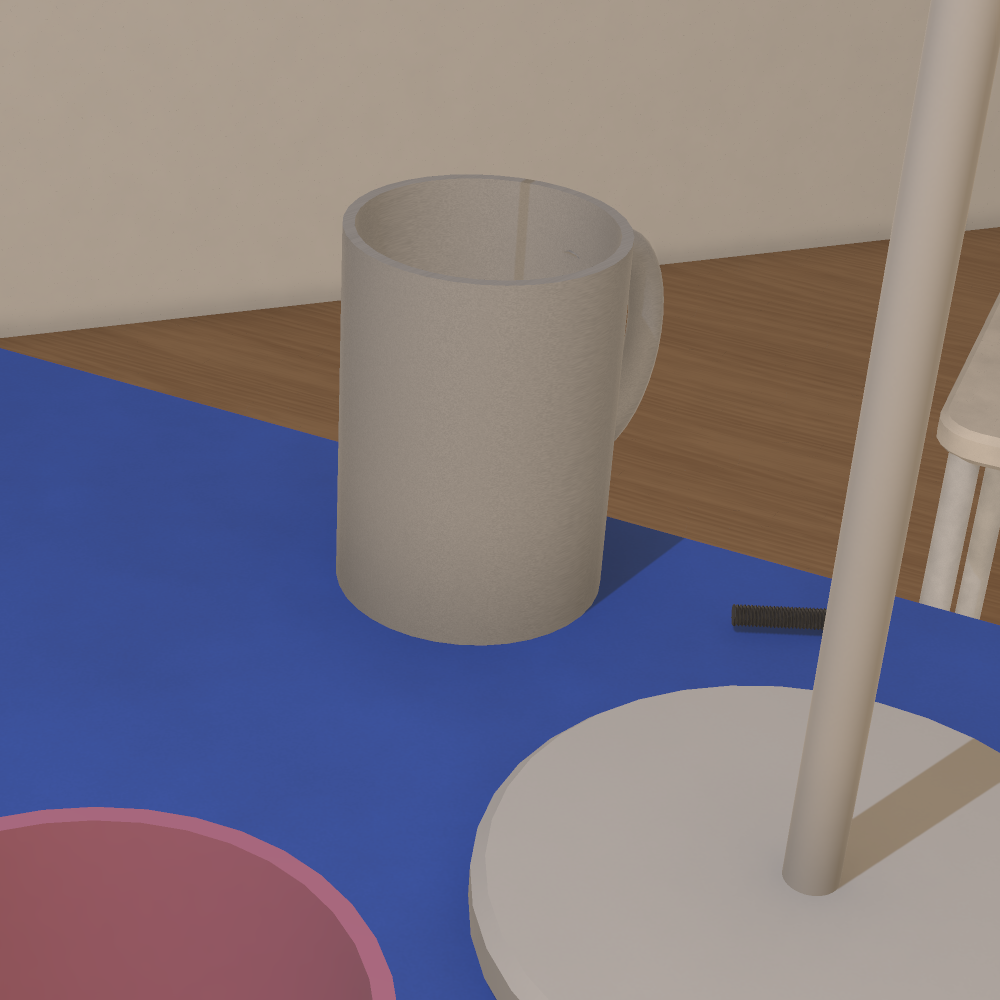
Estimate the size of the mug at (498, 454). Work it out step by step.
Physical size ≈ 12.2 cm
Opposite edges: (495, 644), (504, 176)
Apparent size = √((504 - 495)² + (644 - 176)²) = 468 px
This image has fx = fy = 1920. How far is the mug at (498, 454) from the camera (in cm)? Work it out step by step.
Distance = focal length × physical size / apparent size = 1920 × 12.2 / 468 = 50.1 cm
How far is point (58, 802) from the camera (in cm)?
43.1
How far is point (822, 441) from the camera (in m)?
2.596
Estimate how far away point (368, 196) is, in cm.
48.9
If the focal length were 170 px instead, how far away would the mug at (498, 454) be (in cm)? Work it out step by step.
Distance = focal length × physical size / apparent size = 170 × 12.2 / 468 = 4.4 cm
